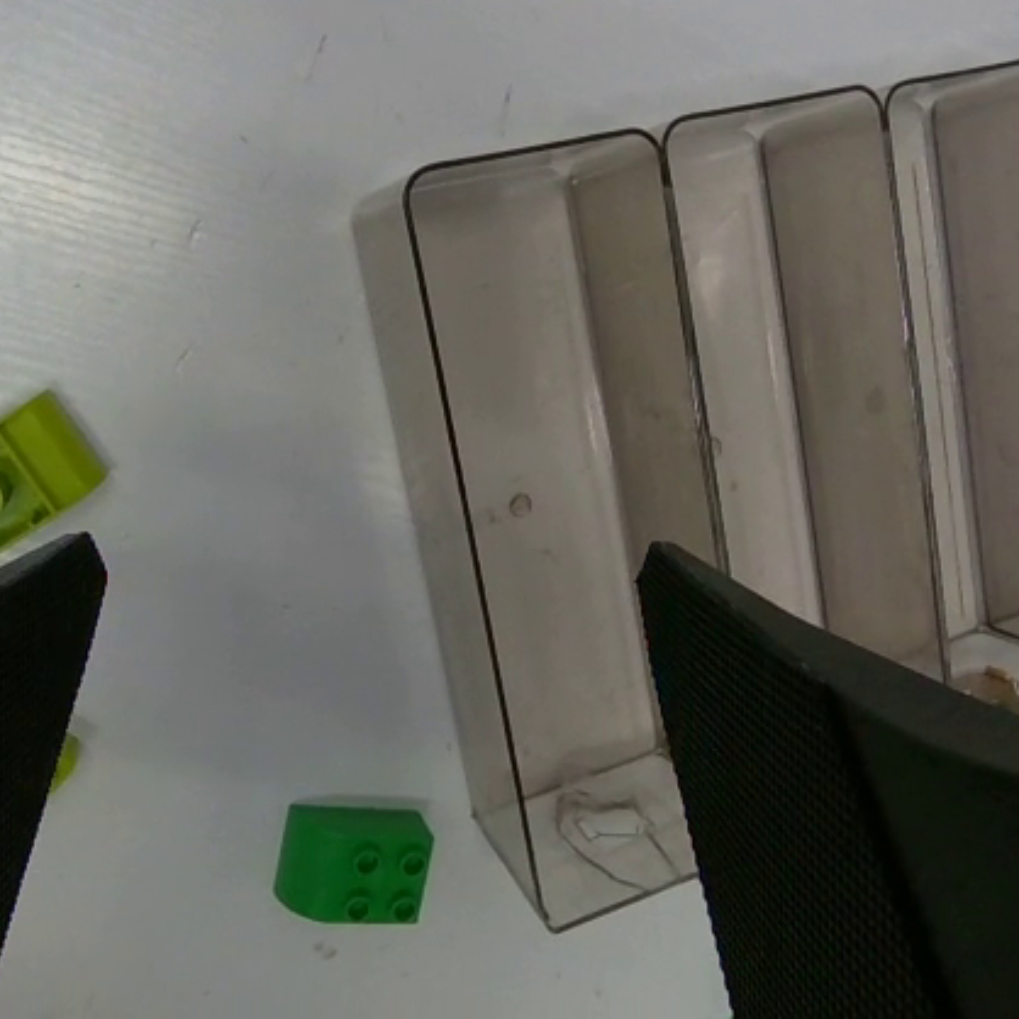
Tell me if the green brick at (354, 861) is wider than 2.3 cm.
Yes.

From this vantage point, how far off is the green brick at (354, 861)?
30.7 cm.

